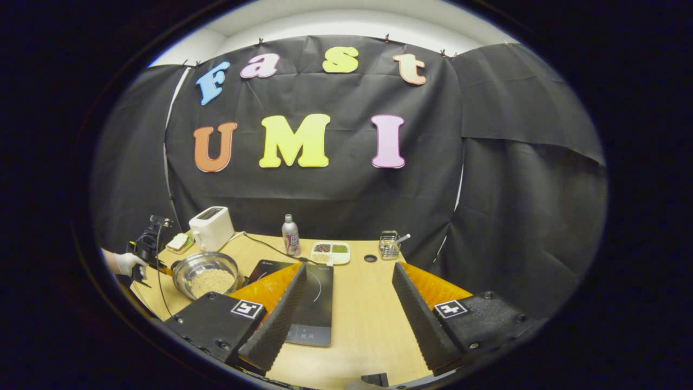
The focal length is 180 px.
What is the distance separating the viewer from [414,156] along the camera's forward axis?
0.78 metres

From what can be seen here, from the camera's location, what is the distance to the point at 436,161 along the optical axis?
78.5cm

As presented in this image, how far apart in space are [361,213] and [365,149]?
0.36 meters

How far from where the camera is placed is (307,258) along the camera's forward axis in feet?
2.09

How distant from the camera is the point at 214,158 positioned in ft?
2.41

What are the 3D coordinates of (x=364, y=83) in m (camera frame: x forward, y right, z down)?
(0.693, 0.083, -0.657)

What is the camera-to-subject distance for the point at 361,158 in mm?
791

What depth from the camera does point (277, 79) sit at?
658 mm

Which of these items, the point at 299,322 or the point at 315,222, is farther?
the point at 315,222

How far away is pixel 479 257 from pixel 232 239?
1.23 m

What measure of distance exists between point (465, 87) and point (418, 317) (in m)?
1.13

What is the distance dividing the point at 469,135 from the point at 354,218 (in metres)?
0.79

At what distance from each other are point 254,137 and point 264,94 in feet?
0.92

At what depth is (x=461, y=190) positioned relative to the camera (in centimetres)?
79.2

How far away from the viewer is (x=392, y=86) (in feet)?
2.28

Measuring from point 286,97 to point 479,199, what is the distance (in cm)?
110.0

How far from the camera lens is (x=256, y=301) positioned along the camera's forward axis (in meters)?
0.08

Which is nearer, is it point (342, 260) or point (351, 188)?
point (342, 260)

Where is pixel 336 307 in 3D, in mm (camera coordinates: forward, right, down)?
(412, -34, 354)

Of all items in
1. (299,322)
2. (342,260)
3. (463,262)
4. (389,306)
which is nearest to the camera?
(299,322)

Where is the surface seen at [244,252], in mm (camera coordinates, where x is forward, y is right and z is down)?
(643, -460, 269)

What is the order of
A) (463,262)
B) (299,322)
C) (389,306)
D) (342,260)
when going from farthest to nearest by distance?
(463,262) > (342,260) > (389,306) > (299,322)

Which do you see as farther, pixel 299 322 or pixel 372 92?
pixel 372 92
